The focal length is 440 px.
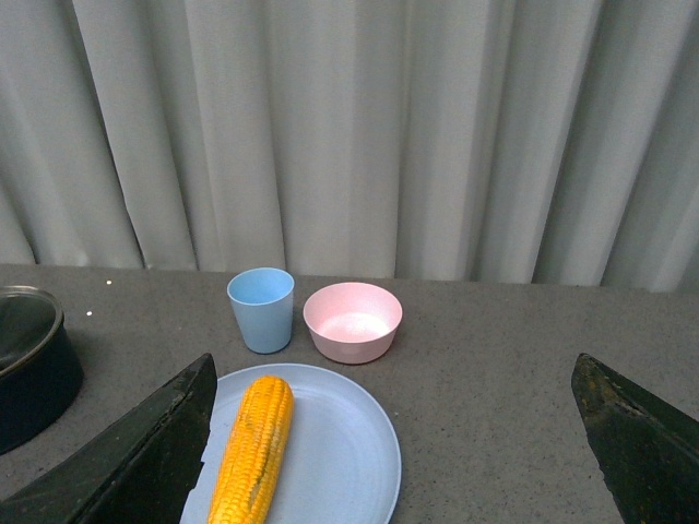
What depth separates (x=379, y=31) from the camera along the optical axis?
1.666 feet

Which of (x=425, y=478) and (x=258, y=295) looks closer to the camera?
(x=425, y=478)

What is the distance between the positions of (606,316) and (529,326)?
0.12 metres

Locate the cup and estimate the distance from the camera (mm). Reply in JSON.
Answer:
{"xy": [261, 309], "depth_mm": 485}

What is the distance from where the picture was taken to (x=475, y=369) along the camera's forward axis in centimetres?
50.7

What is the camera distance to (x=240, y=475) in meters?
0.34

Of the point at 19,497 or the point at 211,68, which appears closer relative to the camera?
the point at 19,497

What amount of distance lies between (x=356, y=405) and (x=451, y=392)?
0.11 m

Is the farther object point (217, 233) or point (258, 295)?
point (217, 233)

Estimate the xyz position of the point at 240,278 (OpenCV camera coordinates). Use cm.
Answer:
(-13.3, 1.4, 53.0)

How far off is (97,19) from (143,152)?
0.16 meters

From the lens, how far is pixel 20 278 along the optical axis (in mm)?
684

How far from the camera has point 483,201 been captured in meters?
0.65

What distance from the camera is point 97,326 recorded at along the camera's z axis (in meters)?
0.58

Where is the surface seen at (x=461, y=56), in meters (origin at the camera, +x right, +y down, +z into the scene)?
(0.133, -0.253, 0.518)

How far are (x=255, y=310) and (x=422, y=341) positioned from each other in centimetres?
21.3

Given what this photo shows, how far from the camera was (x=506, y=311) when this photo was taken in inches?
23.91

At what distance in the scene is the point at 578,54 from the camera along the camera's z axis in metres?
0.51
